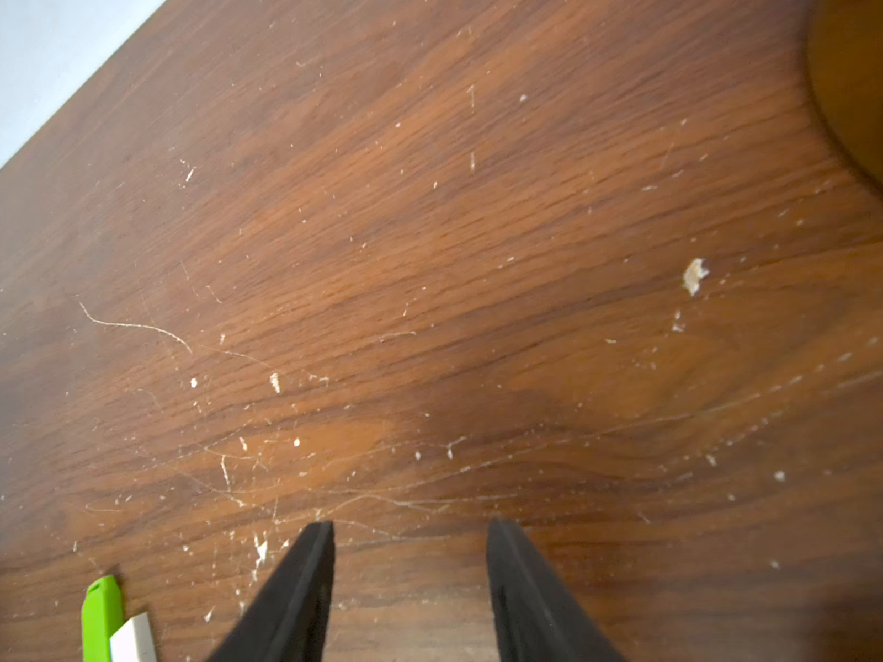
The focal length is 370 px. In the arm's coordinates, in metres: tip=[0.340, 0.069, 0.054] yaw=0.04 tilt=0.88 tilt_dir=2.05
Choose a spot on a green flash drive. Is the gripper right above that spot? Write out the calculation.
Green flash drive: pixel (103, 603)
Going straight down, the gripper lands at: (458, 525)
Error right in the image ~ -0.184 m
Error up in the image ~ -0.046 m
Image right, in the arm's axes = (cos(yaw), sin(yaw)) = (cos(0.04), sin(0.04)) = (0.999, 0.040)
Image up, in the arm's axes = (-sin(yaw), cos(yaw)) = (-0.040, 0.999)
Move = error right * image right + error up * image up = -0.184 * (0.999, 0.040) + (-0.046) * (-0.040, 0.999) = (-0.182, -0.053) m
Goal = tip + move = (0.340, 0.069) + (-0.182, -0.053) = (0.158, 0.016) m
Length of the move = sqrt((-0.182)**2 + (-0.053)**2) = 0.190 m
Lined up (within 0.02 m)? 0.190 >= 0.02, so no
